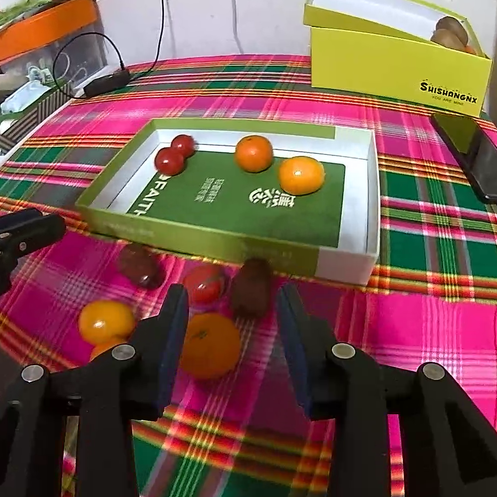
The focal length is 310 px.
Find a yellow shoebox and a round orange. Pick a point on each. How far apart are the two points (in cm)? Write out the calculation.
Yellow shoebox: at (371, 45), depth ≈ 33.9 cm
Round orange: at (252, 151), depth ≈ 27.9 cm
Gap in the image plane ≈ 24.3 cm
Depth gap = 33.9 - 27.9 = 6.0 cm
Distance = √(gap in the image plane² + depth gap²) = √(24.3² + 6.0²) = 25.0 cm
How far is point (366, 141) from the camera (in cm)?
27.3
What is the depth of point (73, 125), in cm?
46.2
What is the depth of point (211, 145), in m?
0.340
